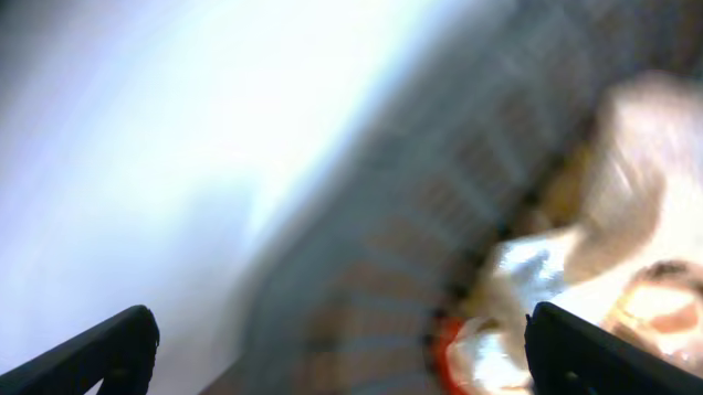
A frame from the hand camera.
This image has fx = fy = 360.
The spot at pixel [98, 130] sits 0.253m from the camera.
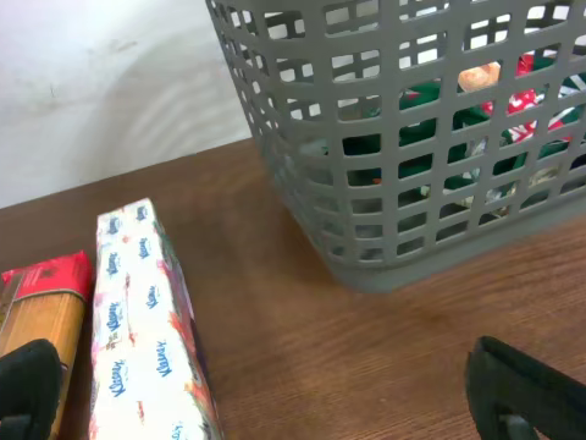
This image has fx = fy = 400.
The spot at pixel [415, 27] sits 0.184m from the camera.
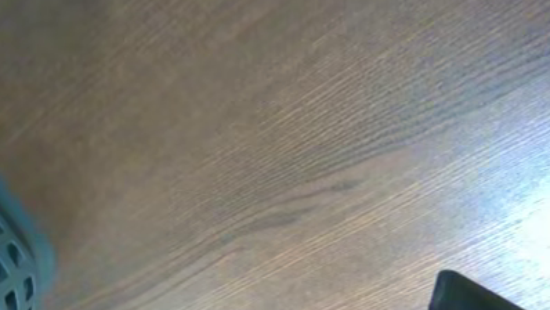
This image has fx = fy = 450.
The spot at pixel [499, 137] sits 0.313m from the camera.
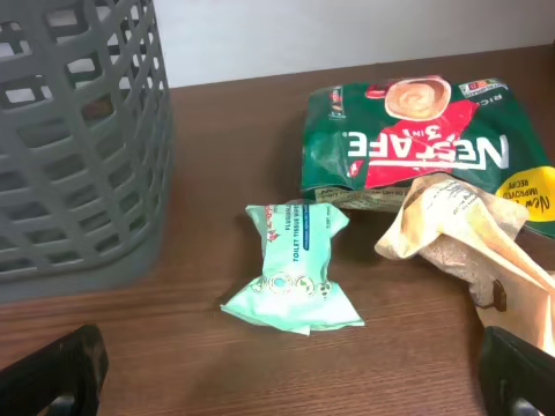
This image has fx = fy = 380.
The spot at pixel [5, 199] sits 0.229m from the camera.
